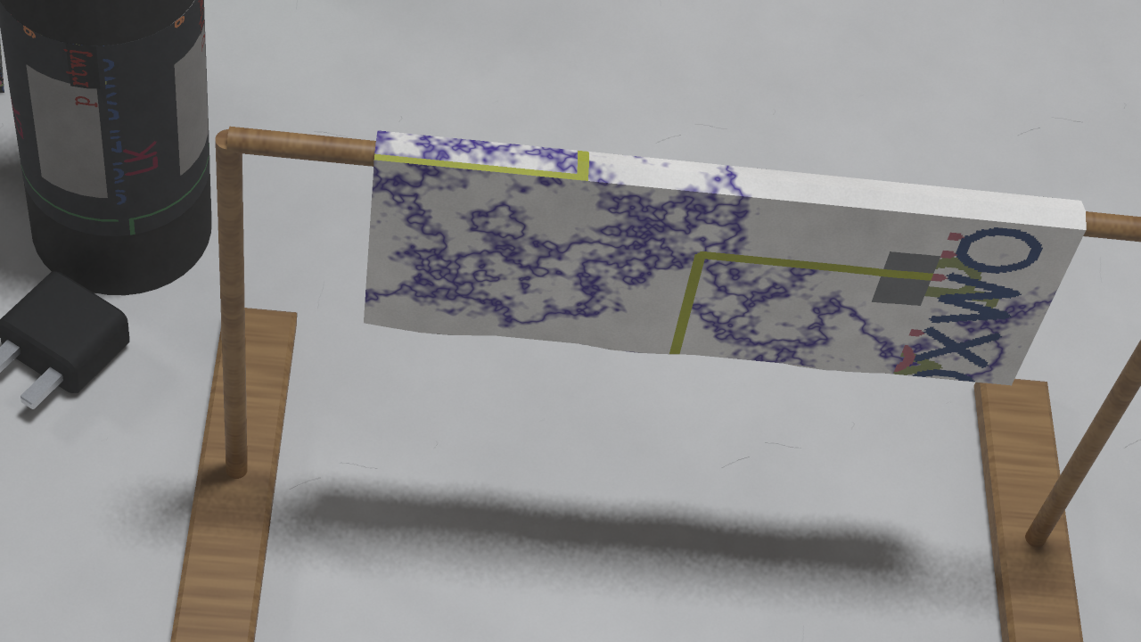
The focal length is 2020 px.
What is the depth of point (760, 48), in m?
0.979
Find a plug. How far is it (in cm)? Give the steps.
Location: (61, 336)
Edge pixels: (19, 301), (92, 378)
Size in pixels = √((92 - 19)² + (378 - 301)²) = 106 px
Real size ≈ 4.3 cm
Depth = focal length · real size / size in pixels = 2020 · 4.3 / 106 = 81.9 cm
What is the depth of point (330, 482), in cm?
80.6
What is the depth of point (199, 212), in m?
0.841
